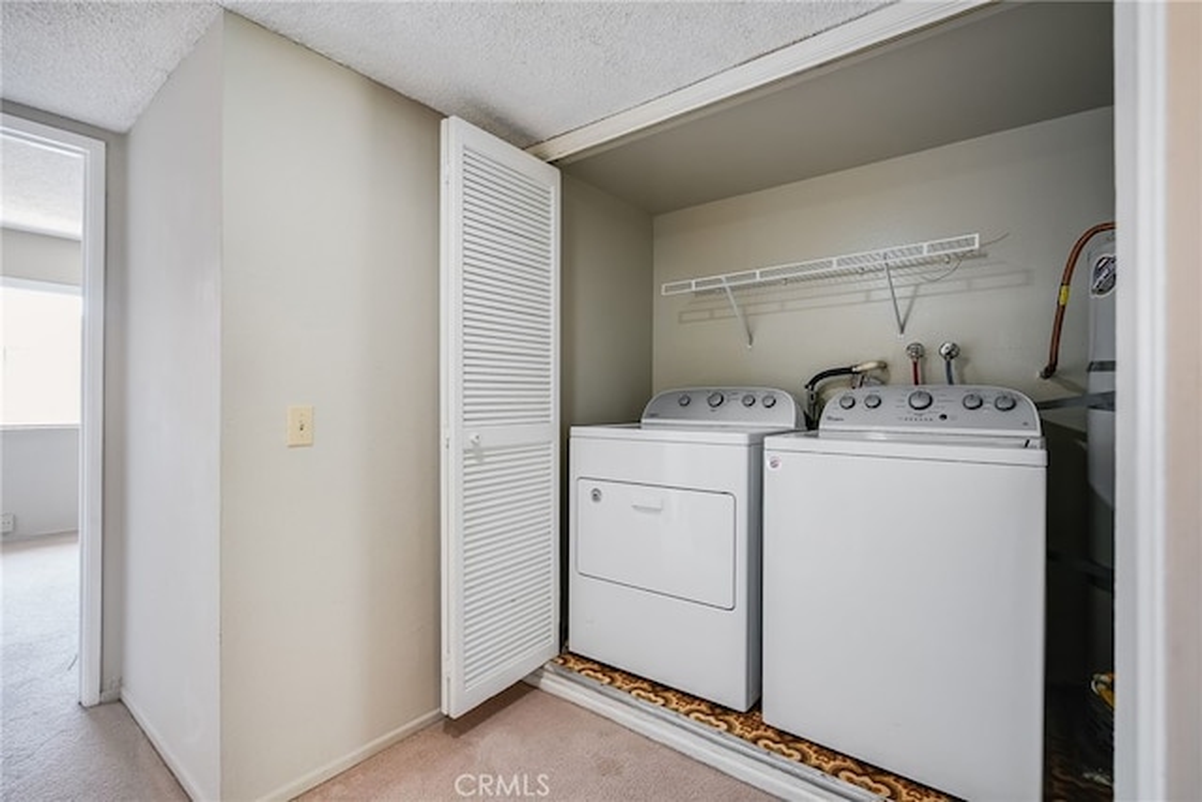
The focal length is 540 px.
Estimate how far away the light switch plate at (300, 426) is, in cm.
158.9
